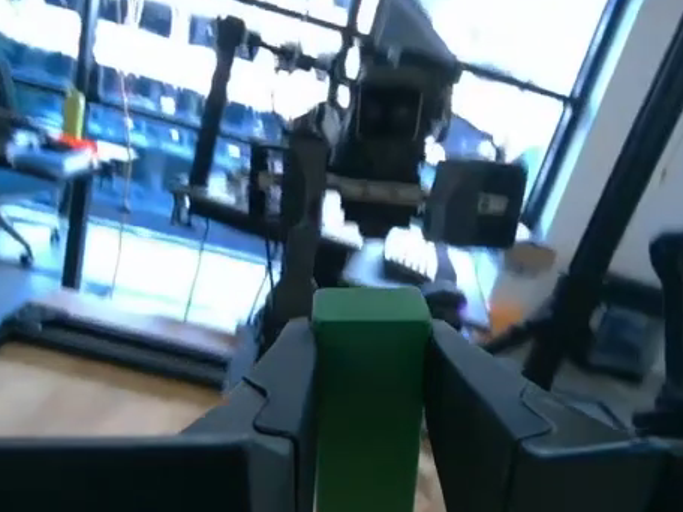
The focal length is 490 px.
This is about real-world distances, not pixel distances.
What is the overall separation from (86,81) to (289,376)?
3.668 meters

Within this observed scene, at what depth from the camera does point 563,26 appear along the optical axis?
322.0 cm

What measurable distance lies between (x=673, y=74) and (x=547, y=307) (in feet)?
1.035

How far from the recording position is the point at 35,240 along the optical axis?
2.932m

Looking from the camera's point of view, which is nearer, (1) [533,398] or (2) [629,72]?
(1) [533,398]

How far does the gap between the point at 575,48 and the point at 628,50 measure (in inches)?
15.51

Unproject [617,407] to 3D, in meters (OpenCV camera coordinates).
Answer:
(1.672, 0.922, 2.945)

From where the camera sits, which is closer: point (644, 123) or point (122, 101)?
point (644, 123)

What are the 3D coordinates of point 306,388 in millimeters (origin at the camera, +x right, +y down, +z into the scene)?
(-5, 20, 72)

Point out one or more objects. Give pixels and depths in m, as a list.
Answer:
- green block [367,379]: 0.097 m

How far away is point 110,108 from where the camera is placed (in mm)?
3211

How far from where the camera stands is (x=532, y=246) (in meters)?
3.211

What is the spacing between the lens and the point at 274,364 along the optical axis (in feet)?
0.262

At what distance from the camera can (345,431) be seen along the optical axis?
100 mm

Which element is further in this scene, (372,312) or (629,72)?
(629,72)

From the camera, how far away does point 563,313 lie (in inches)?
25.74

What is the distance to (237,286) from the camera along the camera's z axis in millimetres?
3049

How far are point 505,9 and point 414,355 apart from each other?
11.956 feet
